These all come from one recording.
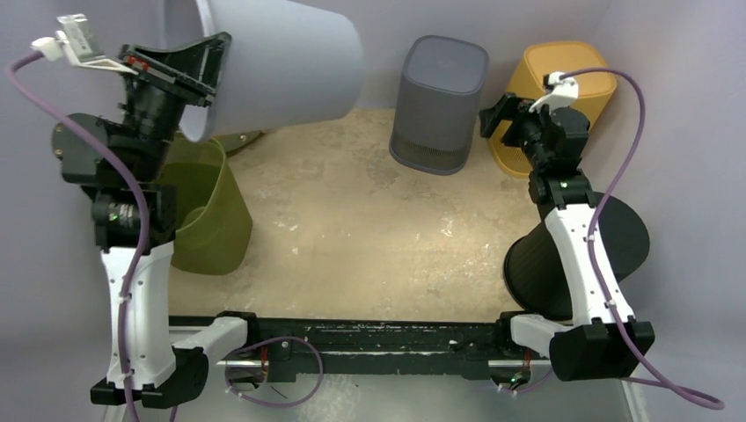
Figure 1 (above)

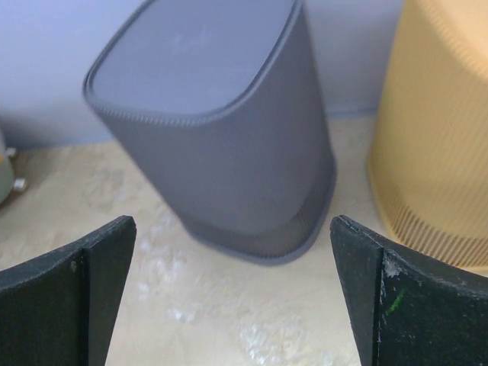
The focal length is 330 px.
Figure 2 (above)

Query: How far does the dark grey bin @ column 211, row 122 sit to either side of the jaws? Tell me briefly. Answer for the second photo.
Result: Maybe 1.7 cm left.
